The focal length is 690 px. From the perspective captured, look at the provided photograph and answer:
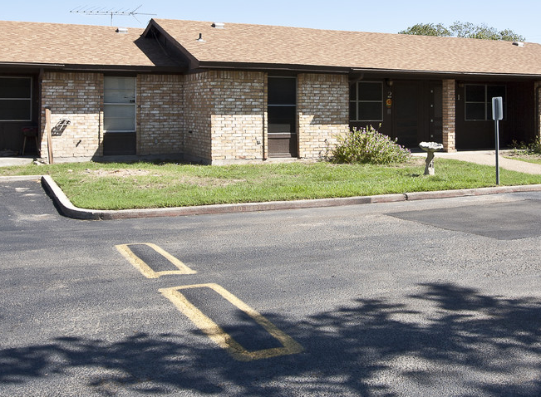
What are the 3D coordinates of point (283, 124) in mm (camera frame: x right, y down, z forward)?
(403, -2203, 20645)

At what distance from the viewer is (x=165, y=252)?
8.53 metres

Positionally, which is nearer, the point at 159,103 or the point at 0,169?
the point at 0,169

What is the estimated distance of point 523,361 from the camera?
471 centimetres

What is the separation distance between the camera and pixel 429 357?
15.8 ft

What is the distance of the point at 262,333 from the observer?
5363mm

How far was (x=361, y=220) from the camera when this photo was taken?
10.9m

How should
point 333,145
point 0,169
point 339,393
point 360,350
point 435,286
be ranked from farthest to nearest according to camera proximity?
1. point 333,145
2. point 0,169
3. point 435,286
4. point 360,350
5. point 339,393

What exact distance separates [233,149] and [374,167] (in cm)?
405

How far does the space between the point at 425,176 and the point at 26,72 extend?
41.3 feet

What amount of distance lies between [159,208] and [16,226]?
93.0 inches

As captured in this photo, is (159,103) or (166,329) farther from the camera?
(159,103)

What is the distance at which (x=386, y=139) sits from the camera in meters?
20.0

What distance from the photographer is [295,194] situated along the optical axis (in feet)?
43.1

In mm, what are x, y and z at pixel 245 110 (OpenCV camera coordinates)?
(-708, -2512, 19787)

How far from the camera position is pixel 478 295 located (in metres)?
6.39

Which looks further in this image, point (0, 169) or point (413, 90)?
point (413, 90)

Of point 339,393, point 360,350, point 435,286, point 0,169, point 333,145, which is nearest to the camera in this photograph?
point 339,393

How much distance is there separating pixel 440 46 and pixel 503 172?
10.7 m

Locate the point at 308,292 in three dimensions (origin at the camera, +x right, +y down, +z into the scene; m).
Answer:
(0.36, 0.89, 6.54)

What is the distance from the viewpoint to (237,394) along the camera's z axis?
423 cm

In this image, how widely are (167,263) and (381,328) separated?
3.19 meters

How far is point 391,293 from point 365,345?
58.3 inches
